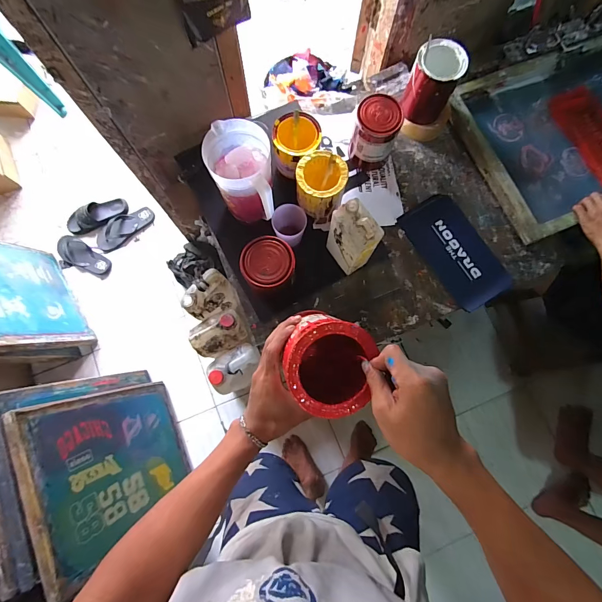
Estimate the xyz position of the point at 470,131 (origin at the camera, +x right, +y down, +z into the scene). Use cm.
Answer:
(44.2, -44.2, 88.1)

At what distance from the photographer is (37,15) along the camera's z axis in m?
0.558

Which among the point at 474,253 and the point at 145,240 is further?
the point at 145,240

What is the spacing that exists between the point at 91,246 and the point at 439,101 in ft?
4.837

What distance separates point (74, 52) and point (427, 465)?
0.870 metres

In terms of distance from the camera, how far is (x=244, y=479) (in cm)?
69.7

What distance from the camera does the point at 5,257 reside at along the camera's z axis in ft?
4.121

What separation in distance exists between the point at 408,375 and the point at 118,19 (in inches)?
30.72

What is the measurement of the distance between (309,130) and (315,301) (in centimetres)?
39.9

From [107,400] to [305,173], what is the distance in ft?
3.188

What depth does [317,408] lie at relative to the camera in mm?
384

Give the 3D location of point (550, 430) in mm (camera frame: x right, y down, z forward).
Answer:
(1017, 528, 1371)

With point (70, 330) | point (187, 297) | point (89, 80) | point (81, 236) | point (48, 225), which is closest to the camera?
point (89, 80)

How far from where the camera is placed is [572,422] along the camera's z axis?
135.2cm

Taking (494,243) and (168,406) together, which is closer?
(494,243)

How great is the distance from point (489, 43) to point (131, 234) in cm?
153.0

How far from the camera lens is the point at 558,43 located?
0.943m

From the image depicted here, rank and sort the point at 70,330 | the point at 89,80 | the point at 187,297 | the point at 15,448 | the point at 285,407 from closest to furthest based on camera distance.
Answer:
the point at 285,407, the point at 89,80, the point at 15,448, the point at 187,297, the point at 70,330

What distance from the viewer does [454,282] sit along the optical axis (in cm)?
82.7

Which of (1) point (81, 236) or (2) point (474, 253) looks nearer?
(2) point (474, 253)

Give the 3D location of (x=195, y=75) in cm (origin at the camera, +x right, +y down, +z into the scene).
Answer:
(-24.0, -51.3, 76.7)

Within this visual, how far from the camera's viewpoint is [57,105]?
1.630 m

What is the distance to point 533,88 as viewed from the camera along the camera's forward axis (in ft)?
3.075
